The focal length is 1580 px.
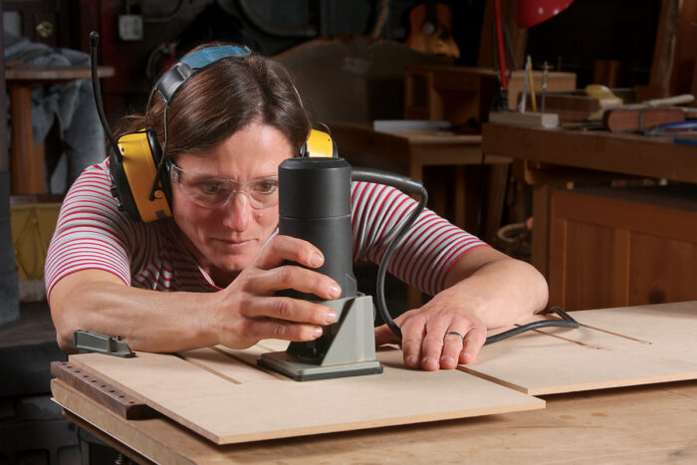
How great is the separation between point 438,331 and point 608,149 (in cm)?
211

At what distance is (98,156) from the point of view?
828 centimetres

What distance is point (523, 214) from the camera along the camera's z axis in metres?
8.26

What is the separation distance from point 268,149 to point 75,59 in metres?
6.28

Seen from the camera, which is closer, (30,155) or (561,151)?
(561,151)

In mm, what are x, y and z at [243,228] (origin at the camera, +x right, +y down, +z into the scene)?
(-145, -5, 2179)

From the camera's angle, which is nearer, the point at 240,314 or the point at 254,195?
the point at 240,314

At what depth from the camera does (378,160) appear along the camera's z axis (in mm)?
7416

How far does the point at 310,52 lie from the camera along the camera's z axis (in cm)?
795

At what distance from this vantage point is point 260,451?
1.31 metres

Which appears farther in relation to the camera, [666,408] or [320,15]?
[320,15]

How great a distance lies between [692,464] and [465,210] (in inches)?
243

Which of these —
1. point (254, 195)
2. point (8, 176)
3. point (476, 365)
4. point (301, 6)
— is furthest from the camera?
point (301, 6)

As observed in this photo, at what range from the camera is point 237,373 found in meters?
1.64

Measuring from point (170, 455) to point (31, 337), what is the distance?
2340 mm

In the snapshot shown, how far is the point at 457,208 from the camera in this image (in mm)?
7262

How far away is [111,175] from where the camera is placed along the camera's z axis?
7.51ft

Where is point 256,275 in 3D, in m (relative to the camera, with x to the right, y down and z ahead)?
(-0.10, 0.05, 1.68)

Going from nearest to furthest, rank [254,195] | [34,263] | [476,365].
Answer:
1. [476,365]
2. [254,195]
3. [34,263]

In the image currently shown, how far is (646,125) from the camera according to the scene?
3948 millimetres

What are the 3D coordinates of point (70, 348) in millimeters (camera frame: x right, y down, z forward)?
(-357, 149, 2028)

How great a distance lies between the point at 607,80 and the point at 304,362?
19.4 feet

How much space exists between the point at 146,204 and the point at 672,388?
2.95ft
